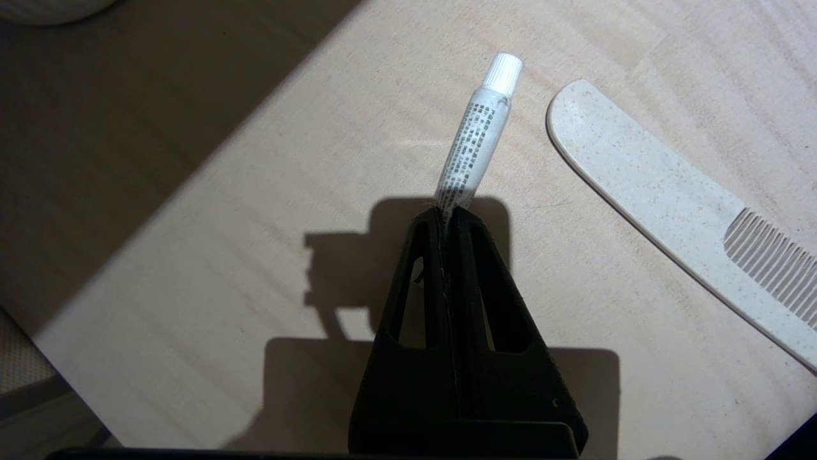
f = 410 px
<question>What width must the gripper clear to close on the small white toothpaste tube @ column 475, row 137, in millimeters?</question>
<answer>12</answer>
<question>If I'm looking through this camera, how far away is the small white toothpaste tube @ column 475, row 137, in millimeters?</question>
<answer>120</answer>
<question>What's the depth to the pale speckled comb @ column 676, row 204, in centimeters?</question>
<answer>12</answer>
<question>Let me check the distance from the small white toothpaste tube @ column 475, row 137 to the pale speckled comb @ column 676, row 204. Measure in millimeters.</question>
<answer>63</answer>
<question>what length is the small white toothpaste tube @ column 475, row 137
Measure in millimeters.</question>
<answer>50</answer>
